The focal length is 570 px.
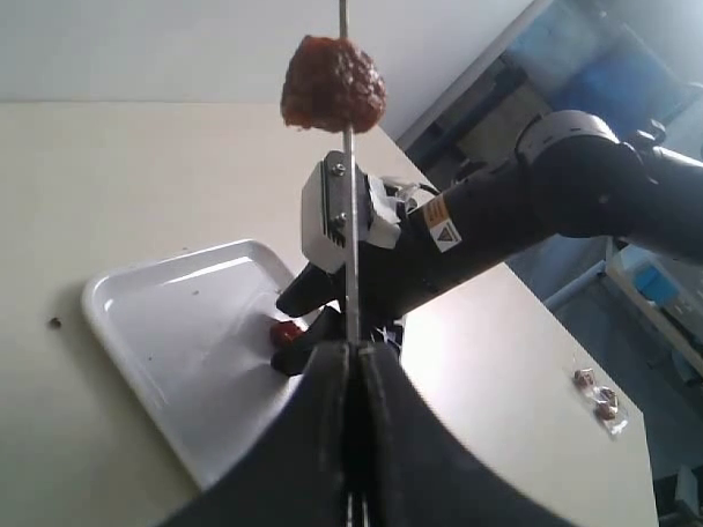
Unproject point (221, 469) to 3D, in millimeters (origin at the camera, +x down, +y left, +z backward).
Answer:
(115, 73, -326)

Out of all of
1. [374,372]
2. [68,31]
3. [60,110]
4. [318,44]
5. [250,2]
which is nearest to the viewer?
[374,372]

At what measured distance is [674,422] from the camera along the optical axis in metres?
1.91

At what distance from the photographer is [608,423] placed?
79.2 centimetres

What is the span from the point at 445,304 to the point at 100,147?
419 mm

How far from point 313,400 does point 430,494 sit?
0.03 meters

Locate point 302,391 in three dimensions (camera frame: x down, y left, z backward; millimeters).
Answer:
(21, 8, -95)

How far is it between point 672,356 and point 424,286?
73.70 inches

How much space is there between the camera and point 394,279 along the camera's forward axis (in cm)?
34.6

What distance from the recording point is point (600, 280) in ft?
6.30

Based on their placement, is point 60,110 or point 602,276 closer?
point 60,110

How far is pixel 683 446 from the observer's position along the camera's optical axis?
1897 millimetres

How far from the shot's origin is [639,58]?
7.470 ft

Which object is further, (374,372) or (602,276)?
(602,276)

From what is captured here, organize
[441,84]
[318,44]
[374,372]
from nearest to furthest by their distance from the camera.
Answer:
1. [374,372]
2. [318,44]
3. [441,84]

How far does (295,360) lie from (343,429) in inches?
12.39

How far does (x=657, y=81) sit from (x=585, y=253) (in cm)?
81.1

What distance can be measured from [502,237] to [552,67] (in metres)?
2.38

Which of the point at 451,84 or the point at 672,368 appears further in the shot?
the point at 672,368

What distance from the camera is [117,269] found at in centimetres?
35.5

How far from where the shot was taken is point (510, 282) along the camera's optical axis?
910 mm

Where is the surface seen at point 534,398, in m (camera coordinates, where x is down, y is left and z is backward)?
(0.158, -0.215, -0.685)

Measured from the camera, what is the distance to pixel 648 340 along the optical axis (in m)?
1.91
